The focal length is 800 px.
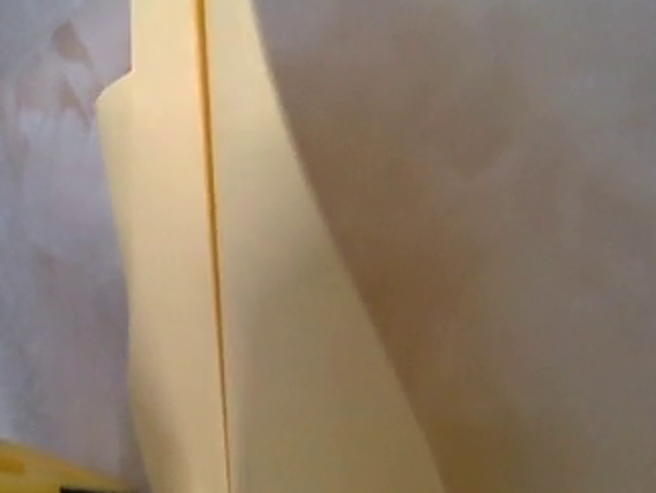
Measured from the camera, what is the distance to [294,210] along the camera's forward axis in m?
0.111

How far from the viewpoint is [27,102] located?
0.169m

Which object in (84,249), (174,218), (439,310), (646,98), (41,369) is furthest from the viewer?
(41,369)

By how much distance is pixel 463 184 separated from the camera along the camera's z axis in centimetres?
9.4

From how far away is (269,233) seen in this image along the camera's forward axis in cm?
11.2

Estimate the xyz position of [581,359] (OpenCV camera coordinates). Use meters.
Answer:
(0.027, 0.012, 0.086)

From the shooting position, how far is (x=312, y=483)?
107 millimetres

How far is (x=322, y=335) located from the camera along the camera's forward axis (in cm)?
10.8

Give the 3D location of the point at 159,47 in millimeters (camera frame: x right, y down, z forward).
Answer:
(-26, -30, 125)

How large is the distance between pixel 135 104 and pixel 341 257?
0.152 feet

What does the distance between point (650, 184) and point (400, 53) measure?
0.115ft

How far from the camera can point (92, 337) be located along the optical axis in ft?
0.532

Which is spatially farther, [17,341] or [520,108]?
[17,341]

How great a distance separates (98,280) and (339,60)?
7.6 centimetres

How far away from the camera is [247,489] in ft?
0.369

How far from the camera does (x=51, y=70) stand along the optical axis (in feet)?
0.526

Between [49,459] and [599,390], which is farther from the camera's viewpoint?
[49,459]

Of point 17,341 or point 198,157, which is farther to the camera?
point 17,341

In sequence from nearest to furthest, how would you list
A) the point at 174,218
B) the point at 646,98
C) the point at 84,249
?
the point at 646,98, the point at 174,218, the point at 84,249

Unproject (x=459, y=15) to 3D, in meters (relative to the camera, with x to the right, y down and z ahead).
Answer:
(0.015, -0.026, 0.093)

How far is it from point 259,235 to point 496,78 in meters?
0.040

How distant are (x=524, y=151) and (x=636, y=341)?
2.3cm

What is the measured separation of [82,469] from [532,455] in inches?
4.03
